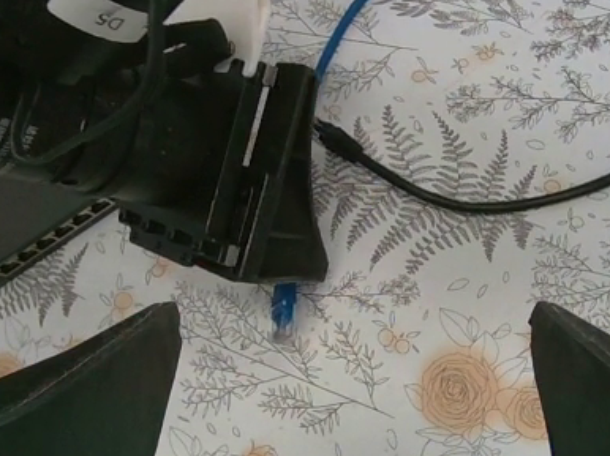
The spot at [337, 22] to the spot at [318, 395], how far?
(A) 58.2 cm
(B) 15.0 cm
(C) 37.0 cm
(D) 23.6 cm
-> (D) 23.6 cm
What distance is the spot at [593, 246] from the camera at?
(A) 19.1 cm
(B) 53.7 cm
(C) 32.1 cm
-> (C) 32.1 cm
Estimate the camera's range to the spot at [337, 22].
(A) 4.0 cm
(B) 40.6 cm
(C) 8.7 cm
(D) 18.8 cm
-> (B) 40.6 cm
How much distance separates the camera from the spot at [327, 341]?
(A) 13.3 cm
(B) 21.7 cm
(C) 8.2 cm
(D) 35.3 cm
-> (D) 35.3 cm
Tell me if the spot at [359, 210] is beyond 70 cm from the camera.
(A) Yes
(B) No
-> (B) No
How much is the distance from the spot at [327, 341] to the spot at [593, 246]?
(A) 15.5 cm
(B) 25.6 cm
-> (A) 15.5 cm
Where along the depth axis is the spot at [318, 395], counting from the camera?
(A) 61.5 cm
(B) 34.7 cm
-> (B) 34.7 cm
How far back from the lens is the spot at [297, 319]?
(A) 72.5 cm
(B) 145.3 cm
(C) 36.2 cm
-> (C) 36.2 cm
